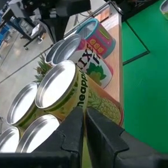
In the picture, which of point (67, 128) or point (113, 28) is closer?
point (67, 128)

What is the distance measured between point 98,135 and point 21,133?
0.536ft

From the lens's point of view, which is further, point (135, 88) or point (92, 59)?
point (135, 88)

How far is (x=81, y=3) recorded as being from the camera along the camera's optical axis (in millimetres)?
329

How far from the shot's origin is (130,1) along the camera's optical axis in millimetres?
639

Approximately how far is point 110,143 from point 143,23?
0.589 meters

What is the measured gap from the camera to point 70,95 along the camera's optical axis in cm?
19.7

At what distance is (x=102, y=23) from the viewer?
444 mm

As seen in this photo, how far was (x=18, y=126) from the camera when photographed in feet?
0.770

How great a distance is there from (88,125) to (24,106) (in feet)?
0.585

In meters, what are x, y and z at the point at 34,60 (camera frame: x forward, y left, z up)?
(3.590, 0.977, 0.464)

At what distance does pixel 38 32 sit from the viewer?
4.165 meters

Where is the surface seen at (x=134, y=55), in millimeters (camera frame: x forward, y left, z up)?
(534, -140, 80)

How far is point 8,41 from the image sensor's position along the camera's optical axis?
486.1 cm

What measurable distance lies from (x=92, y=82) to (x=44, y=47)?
356.7 centimetres

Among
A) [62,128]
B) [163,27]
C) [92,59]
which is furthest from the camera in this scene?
[163,27]

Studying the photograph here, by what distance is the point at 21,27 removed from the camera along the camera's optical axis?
169.10 inches
